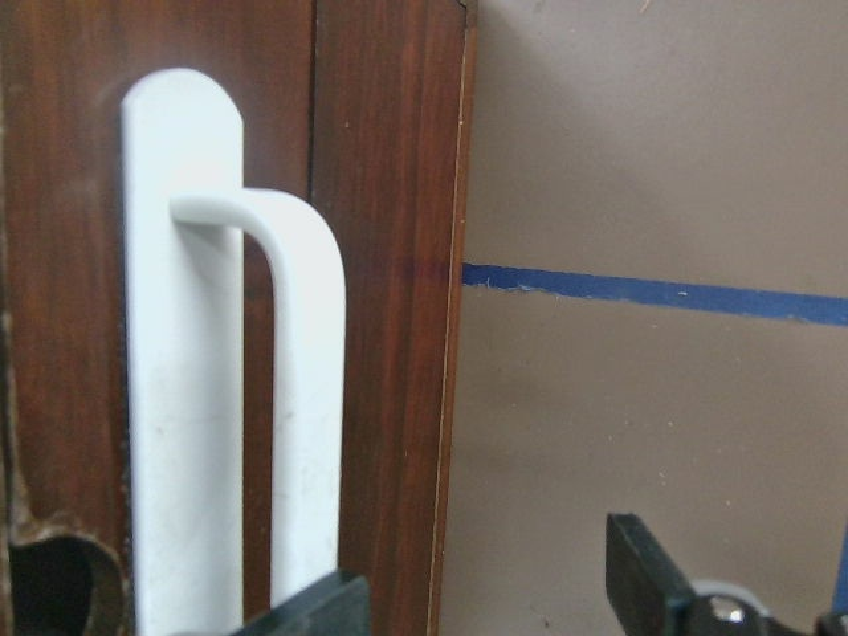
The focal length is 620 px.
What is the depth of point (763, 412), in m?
0.228
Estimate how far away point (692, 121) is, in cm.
22.7
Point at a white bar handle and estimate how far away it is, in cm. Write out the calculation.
Position in the image: (183, 192)
Edges: (127, 353), (342, 348)
Size in pixels = √((342 - 127)² + (353 - 348)²) = 215 px
Physical size ≈ 3.9 cm
Distance from the camera = focal length × physical size / size in pixels = 620 × 3.9 / 215 = 11.2 cm
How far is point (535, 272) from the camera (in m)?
0.258
